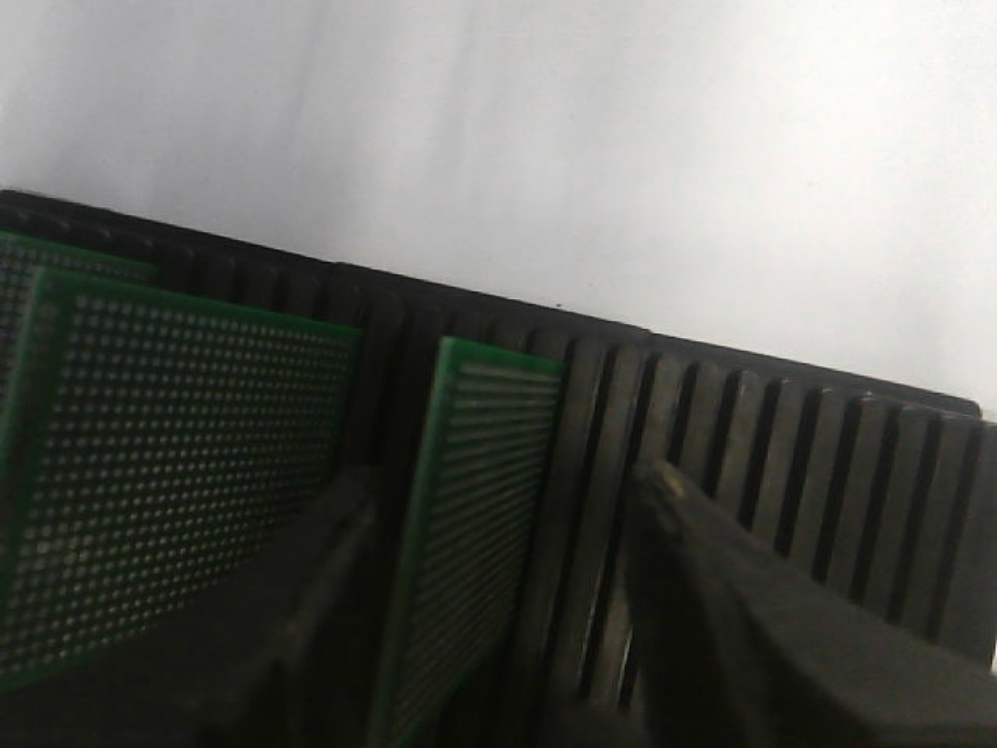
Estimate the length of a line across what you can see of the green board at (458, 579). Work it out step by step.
Physical span ≈ 6.4 cm
Edges: (431, 715), (504, 352)
Span in the image = sqrt((504 - 431)^2 + (715 - 352)^2) = 370 px
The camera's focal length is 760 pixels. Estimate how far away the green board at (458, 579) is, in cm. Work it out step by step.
Distance = focal length * physical span / span in the image = 760 * 6.4 / 370 = 13.1 cm
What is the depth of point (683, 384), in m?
0.176
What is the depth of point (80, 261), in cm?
15.3
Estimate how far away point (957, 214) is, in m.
0.218
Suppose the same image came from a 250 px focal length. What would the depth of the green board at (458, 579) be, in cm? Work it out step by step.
Distance = focal length * physical span / span in the image = 250 * 6.4 / 370 = 4.3 cm
